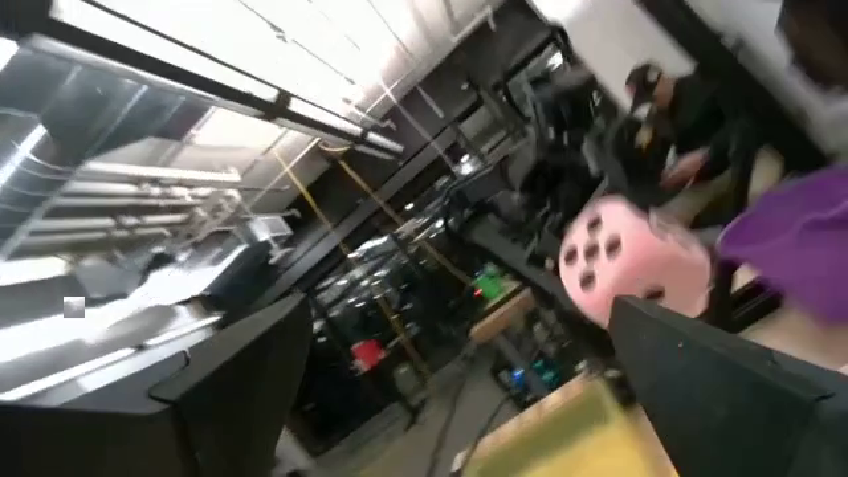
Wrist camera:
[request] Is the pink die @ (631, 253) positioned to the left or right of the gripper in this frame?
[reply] right
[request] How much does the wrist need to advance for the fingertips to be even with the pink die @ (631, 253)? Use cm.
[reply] 19.6cm
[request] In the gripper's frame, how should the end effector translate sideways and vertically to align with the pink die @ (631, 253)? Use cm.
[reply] 13.9cm right, 5.9cm down
